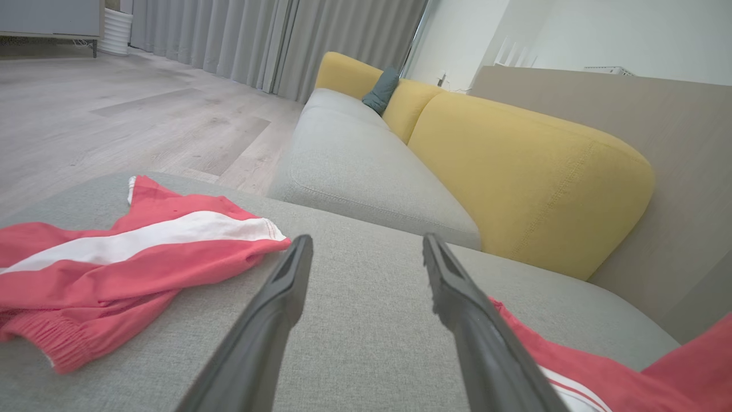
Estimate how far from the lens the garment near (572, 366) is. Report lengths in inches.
The garment near (572, 366) sits about 11.1 in away.
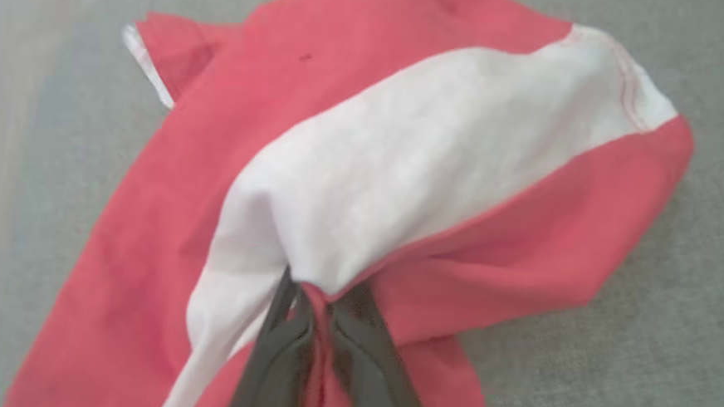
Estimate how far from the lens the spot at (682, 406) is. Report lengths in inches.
The spot at (682, 406) sits about 4.6 in away.
